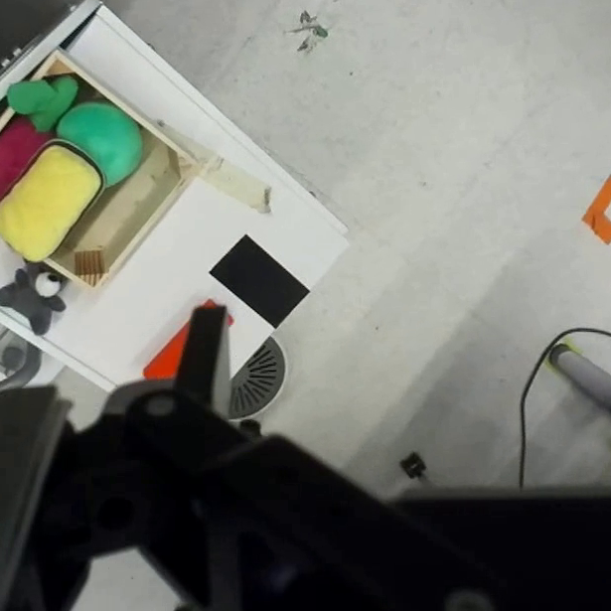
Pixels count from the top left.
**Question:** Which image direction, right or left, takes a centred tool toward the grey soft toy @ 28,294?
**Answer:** Left

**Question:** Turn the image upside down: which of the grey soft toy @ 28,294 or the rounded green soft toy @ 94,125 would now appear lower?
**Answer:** The rounded green soft toy

